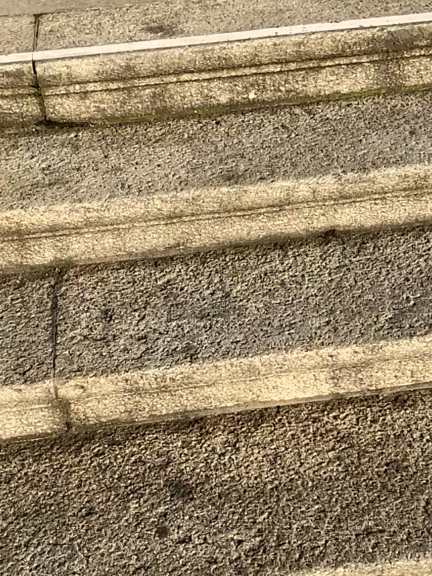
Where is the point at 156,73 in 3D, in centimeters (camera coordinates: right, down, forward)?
(-11, -41, 169)

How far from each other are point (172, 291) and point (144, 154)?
0.29 metres

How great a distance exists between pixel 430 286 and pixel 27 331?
67 cm

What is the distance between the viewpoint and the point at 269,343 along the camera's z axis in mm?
1317

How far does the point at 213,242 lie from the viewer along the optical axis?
154 cm

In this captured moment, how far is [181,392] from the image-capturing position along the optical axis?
1334mm

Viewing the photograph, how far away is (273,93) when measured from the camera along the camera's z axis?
173cm

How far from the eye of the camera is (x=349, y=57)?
1726 millimetres

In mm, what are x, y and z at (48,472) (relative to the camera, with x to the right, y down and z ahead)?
(-262, 287, 1311)

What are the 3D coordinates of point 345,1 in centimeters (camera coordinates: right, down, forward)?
(28, -61, 189)

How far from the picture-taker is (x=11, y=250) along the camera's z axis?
151 centimetres

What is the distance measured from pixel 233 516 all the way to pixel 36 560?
0.28m

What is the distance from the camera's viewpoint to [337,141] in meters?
1.63

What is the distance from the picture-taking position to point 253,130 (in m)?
1.68

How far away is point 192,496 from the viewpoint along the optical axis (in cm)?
124
